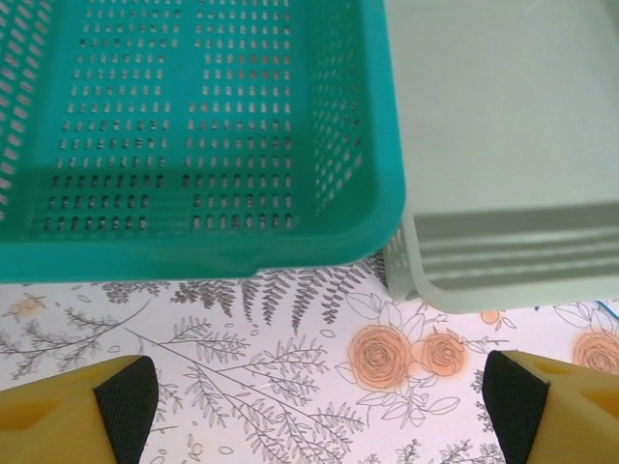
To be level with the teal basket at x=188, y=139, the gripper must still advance 20.9 centimeters.
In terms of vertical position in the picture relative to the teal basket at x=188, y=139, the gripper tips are further down.
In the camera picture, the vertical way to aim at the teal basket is up.
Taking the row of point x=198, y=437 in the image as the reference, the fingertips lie above it.
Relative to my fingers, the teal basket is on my left.
